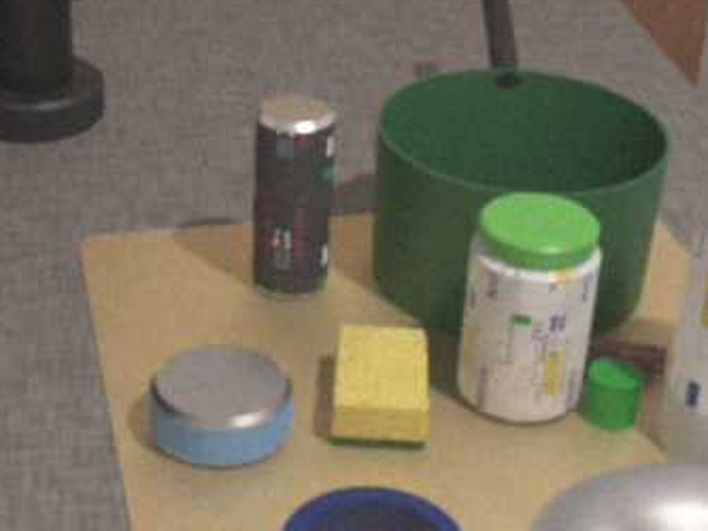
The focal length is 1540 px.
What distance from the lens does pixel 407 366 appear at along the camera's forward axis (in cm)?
93.9

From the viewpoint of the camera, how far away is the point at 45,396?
95.0 cm

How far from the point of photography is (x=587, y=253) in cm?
89.9

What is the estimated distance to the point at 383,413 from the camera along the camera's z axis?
35.66 inches

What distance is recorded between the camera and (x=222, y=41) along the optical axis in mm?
1455

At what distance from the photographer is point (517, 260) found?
891 mm

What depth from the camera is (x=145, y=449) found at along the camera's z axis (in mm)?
907

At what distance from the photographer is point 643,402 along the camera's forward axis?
976 mm

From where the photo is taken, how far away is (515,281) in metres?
0.895
